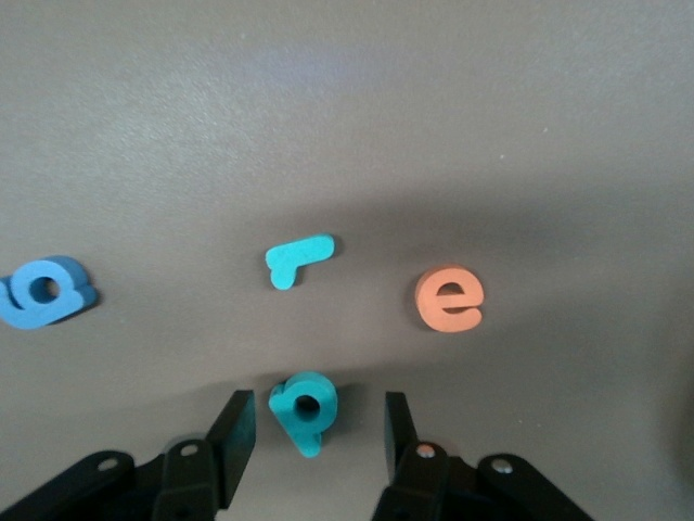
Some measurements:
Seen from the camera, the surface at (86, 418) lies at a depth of 0.176 m.
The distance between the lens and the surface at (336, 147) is 0.156 m.
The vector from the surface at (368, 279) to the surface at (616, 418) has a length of 0.123 m.
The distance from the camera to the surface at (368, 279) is 0.165 m.
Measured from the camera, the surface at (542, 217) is 0.161 m away.
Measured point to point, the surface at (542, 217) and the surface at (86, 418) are 0.204 m apart.
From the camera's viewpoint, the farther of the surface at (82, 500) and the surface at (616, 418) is the surface at (616, 418).
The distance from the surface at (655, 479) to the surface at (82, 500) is 0.219 m.
